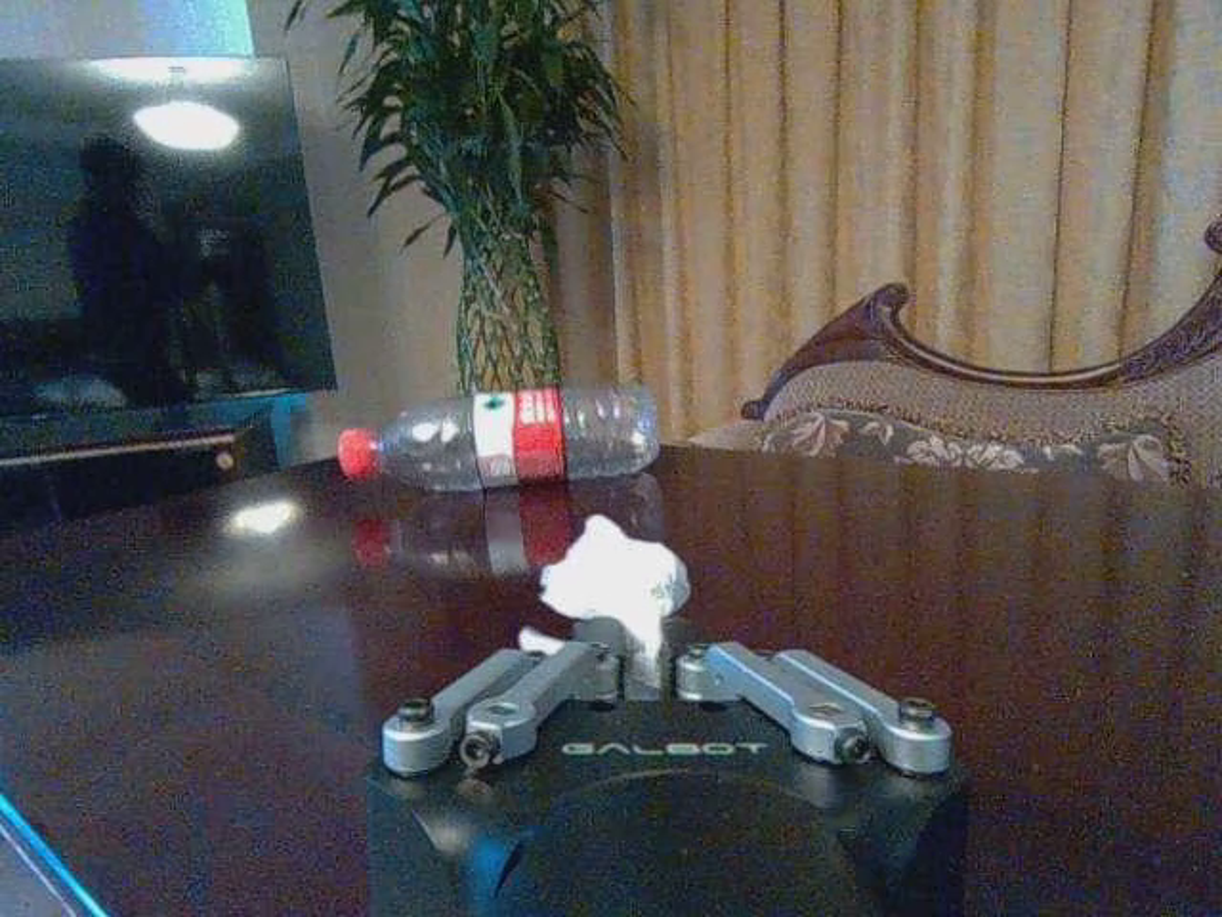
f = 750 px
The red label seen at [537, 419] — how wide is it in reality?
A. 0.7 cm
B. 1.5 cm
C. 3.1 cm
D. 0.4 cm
C
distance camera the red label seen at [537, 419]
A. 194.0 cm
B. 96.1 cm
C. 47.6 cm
C
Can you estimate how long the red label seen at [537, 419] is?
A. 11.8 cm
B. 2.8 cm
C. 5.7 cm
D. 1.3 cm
C
